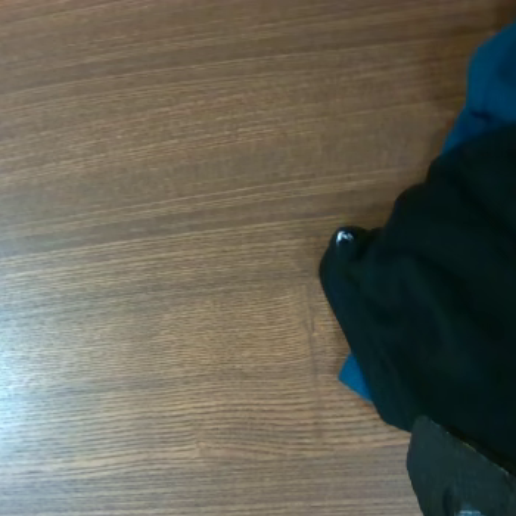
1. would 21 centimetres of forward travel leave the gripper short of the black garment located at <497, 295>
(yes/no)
no
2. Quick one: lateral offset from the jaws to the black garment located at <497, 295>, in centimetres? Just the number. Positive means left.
-17.0
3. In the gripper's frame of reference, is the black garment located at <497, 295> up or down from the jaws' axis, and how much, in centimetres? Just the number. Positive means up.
-5.5
